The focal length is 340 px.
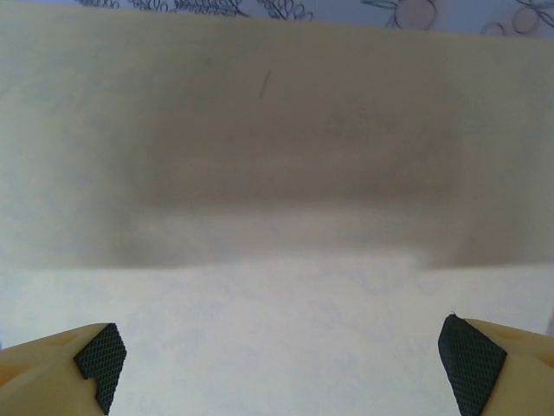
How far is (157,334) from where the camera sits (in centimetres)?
12.2

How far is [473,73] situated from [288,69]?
5.3 cm

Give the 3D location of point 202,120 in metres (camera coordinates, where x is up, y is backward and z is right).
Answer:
(0.026, -0.101, -0.023)

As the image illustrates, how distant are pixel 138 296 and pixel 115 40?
0.08 m

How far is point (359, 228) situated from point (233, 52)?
66 mm

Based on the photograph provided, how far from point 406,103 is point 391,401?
11.1 centimetres

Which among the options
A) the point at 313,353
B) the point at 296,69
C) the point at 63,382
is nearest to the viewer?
the point at 63,382

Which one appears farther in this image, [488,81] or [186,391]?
[186,391]

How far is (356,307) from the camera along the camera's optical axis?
118 mm

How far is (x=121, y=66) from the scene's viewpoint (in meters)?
0.10

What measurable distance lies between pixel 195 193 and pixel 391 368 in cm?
9.6

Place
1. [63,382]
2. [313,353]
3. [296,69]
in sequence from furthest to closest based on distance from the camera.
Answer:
[313,353]
[296,69]
[63,382]

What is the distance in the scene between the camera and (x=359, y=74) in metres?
0.10

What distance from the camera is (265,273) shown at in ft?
0.38

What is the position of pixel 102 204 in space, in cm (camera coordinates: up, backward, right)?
(0.1, -10.9, -5.7)

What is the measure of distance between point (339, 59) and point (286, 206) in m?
0.05

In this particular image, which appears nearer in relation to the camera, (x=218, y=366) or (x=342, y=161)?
(x=342, y=161)

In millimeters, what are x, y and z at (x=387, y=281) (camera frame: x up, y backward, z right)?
(-25, -115, 37)

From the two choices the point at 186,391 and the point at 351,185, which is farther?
the point at 186,391

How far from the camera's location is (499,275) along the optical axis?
11.4cm

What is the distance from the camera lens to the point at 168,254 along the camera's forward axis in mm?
113

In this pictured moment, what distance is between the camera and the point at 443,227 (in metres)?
0.11

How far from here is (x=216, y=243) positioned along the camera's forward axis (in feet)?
0.37
